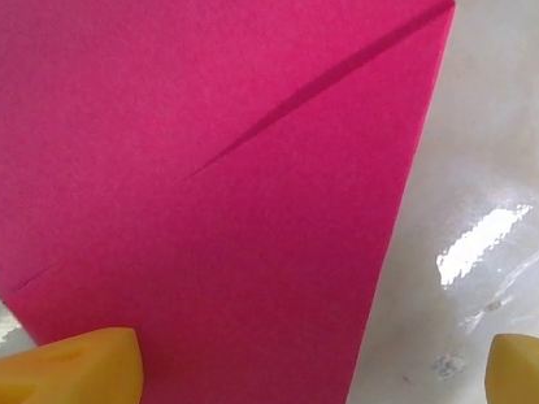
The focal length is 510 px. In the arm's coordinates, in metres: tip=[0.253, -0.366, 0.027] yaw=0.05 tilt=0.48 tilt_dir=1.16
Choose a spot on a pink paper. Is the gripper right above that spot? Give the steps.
Pink paper: at (170, 55)
Going straight down, the gripper lands at: (302, 333)
Error right in the picture ≈ -0.026 m
Error up in the picture ≈ 0.055 m
Picture right, in the arm's axes = (cos(yaw), sin(yaw)) = (cos(0.05), sin(0.05)) = (0.999, 0.050)
Picture up, in the arm's axes = (-sin(yaw), cos(yaw)) = (-0.050, 0.999)
Move = error right * picture right + error up * picture up = -0.026 * (0.999, 0.050) + 0.055 * (-0.050, 0.999) = (-0.029, 0.054) m
New position = tip + move = (0.253, -0.366) + (-0.029, 0.054) = (0.224, -0.312) m
Length of the move = sqrt((-0.029)^2 + 0.054^2) = 0.061 m
Lined up (within 0.02 m)? 0.061 >= 0.02, so no
